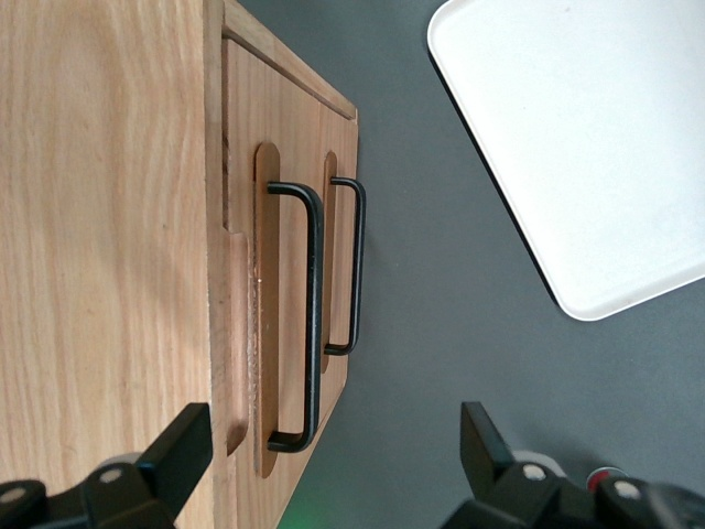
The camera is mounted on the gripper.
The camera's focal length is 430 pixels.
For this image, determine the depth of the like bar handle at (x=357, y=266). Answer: 39.7 cm
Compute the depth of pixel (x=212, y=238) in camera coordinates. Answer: 19.5 cm
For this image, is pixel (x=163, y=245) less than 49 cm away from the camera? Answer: Yep
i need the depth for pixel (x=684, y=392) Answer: 48.3 cm
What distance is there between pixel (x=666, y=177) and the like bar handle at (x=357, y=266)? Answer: 34.2 cm
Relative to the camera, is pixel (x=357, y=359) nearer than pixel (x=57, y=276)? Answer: Nope
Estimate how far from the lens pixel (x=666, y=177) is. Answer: 44.3 cm
